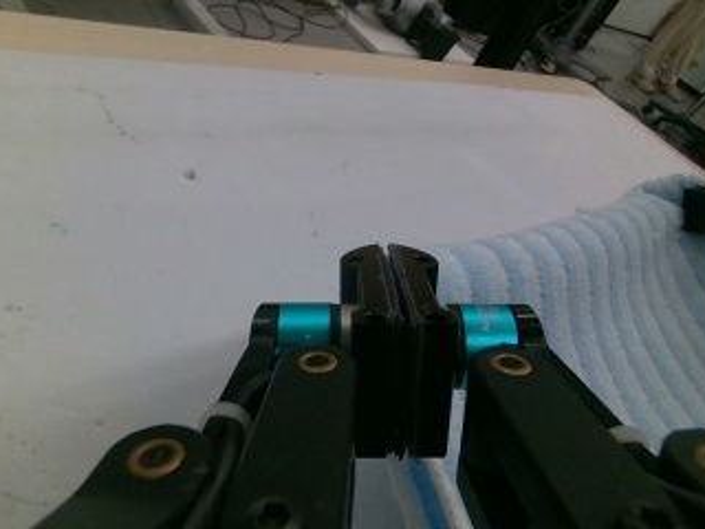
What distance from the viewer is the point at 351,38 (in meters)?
2.172

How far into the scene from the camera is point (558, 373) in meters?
0.070

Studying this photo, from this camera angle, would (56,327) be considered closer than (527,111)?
Yes

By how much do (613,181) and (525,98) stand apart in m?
0.116

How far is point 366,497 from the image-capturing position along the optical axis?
0.454 ft

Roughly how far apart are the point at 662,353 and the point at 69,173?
0.263 m

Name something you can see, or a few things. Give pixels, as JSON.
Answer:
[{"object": "towel", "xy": [620, 287]}]

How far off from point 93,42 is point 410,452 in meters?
0.267

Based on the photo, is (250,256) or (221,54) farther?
(221,54)

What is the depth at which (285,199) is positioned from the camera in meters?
0.215

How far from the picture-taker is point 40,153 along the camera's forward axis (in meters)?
0.179

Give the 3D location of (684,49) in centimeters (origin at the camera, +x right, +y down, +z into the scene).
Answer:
(235.8, -153.0, 345.5)

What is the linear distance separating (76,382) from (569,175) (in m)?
0.347

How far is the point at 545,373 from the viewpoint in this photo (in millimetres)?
69

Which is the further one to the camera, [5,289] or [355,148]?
[355,148]

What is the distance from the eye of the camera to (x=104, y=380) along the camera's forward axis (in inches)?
5.19

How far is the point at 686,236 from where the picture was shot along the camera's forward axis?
9.63 inches

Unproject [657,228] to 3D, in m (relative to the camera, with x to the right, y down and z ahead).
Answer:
(0.151, -0.018, 0.240)
